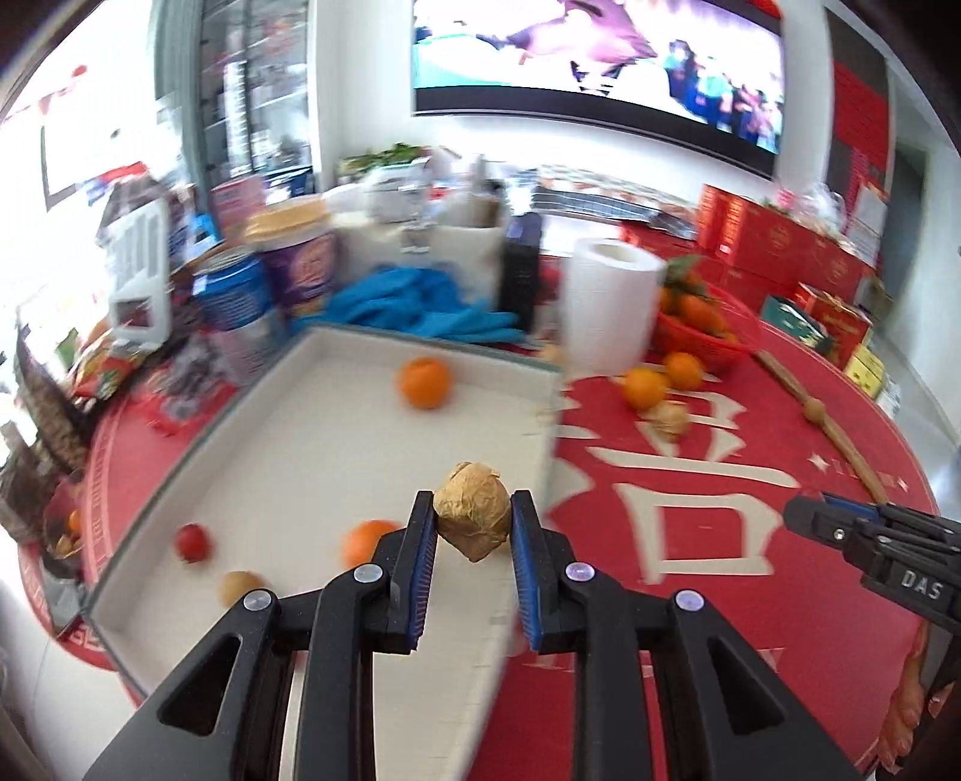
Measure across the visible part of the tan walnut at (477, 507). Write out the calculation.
Real size: about 2.5 cm
Edges: (447, 543), (500, 480)
Size in the image = sqrt((500 - 447)^2 + (543 - 480)^2) = 82 px
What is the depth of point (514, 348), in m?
0.319
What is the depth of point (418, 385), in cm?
23.9
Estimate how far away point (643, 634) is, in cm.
6.2
